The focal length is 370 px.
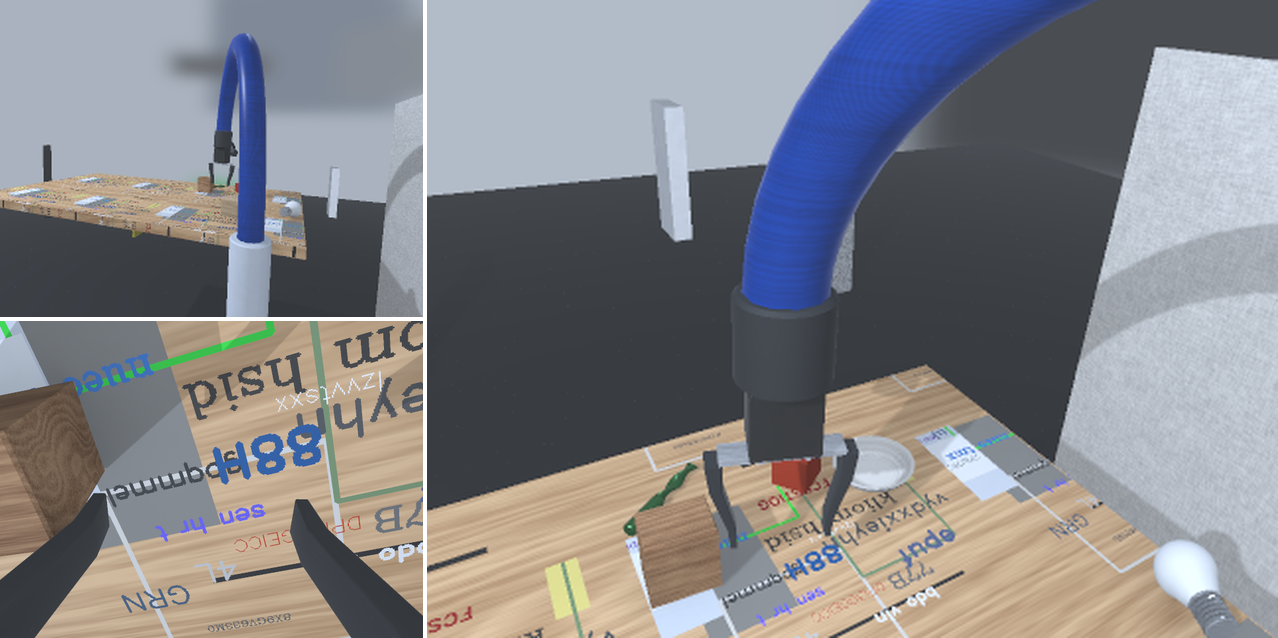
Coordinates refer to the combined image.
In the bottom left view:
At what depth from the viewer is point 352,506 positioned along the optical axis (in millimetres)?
186

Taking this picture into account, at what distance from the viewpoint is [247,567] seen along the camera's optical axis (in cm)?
20.6

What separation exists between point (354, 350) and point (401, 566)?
0.398 feet

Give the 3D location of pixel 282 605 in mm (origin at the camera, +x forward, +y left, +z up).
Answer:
(220, -42, -75)

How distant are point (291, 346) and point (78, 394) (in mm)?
93

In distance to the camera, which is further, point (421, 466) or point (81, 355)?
point (421, 466)

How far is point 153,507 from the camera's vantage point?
188 mm

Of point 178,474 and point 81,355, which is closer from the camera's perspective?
point 81,355

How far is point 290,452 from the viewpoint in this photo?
0.564 feet

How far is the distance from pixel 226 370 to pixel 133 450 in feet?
0.19

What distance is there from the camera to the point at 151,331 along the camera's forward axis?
0.15 meters

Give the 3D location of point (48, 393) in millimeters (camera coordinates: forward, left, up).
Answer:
(141, 64, 34)

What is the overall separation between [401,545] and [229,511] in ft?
0.30

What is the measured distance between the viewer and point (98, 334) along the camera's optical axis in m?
0.15

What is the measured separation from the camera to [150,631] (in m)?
0.23

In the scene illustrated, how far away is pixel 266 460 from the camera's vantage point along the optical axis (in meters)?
0.17
